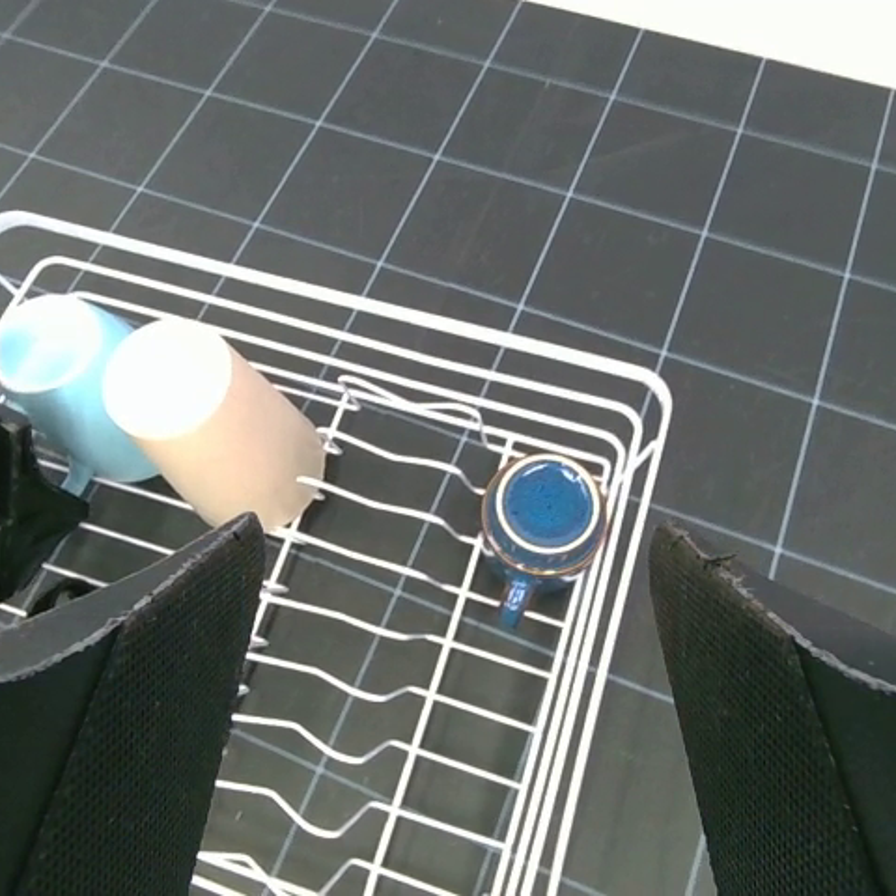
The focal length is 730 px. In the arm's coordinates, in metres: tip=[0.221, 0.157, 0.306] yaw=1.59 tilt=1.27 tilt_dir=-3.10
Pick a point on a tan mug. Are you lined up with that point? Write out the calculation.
Tan mug: at (223, 434)
Where the gripper would land, going straight down: (490, 678)
Offset right in the image: about -0.119 m
Offset up in the image: about 0.094 m
Image right, in the arm's axes = (cos(yaw), sin(yaw)) = (cos(1.59), sin(1.59)) = (-0.019, 1.000)
Image up, in the arm's axes = (-sin(yaw), cos(yaw)) = (-1.000, -0.019)
Move = offset right * image right + offset up * image up = -0.119 * (-0.019, 1.000) + 0.094 * (-1.000, -0.019) = (-0.092, -0.121) m
New position = tip + move = (0.221, 0.157) + (-0.092, -0.121) = (0.129, 0.036) m
Distance to move = sqrt((-0.092)^2 + (-0.121)^2) = 0.152 m
Lined up (within 0.02 m)? 0.152 >= 0.02, so no
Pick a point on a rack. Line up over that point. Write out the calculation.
Rack: at (437, 784)
Where the gripper would land, going straight down: (490, 678)
Offset right in the image: about -0.030 m
Offset up in the image: about -0.056 m
Image right, in the arm's axes = (cos(yaw), sin(yaw)) = (cos(1.59), sin(1.59)) = (-0.019, 1.000)
Image up, in the arm's axes = (-sin(yaw), cos(yaw)) = (-1.000, -0.019)
Move = offset right * image right + offset up * image up = -0.030 * (-0.019, 1.000) + (-0.056) * (-1.000, -0.019) = (0.057, -0.029) m
New position = tip + move = (0.221, 0.157) + (0.057, -0.029) = (0.278, 0.128) m
Distance to move = sqrt(0.057^2 + (-0.029)^2) = 0.064 m
Lined up before the move (within 0.02 m)? 0.064 >= 0.02, so no
